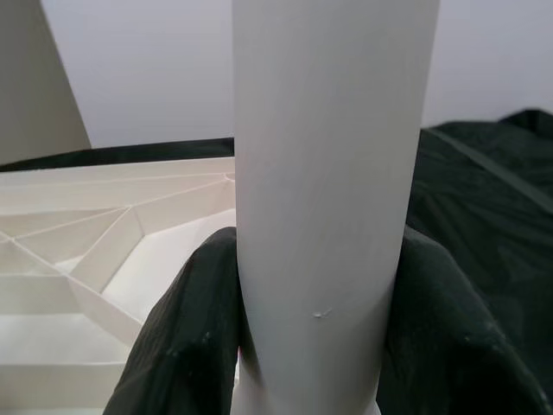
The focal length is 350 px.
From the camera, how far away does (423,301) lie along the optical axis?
0.062 metres

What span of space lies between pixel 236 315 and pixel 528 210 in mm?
342

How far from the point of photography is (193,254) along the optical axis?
0.242 feet

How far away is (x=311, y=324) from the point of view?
0.213 feet

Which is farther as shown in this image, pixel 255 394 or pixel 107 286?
pixel 107 286

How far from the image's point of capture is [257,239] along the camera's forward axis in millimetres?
64

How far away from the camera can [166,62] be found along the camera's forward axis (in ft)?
1.677

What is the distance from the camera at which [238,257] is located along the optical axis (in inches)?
2.82

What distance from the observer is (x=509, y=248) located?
0.866 feet

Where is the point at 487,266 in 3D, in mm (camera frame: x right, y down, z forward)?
(150, 44, 246)

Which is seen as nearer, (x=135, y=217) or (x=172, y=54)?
(x=135, y=217)

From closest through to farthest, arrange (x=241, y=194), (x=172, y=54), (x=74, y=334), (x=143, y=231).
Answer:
(x=241, y=194) < (x=74, y=334) < (x=143, y=231) < (x=172, y=54)

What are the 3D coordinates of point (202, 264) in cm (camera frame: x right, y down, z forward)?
(-1.5, 1.2, 7.0)

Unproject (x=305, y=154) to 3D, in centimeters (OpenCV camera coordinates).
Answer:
(0.5, -0.8, 5.7)

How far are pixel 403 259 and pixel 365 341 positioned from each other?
0.71 inches

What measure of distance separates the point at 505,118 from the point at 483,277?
0.364m

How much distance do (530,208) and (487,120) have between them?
0.754ft

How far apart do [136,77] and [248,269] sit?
21.29 inches

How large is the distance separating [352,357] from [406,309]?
1.5 cm

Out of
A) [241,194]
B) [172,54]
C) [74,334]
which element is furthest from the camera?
[172,54]

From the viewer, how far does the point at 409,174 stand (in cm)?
6.2

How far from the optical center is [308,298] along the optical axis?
6.3 centimetres

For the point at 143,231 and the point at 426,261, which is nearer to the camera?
the point at 426,261
